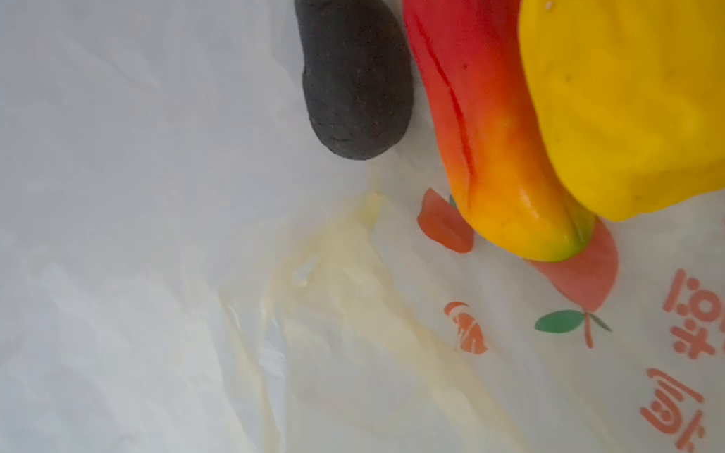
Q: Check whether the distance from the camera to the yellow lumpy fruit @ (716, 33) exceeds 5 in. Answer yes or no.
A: no
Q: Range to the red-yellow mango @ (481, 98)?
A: 6.8 in
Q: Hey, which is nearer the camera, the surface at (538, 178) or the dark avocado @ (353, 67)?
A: the surface at (538, 178)
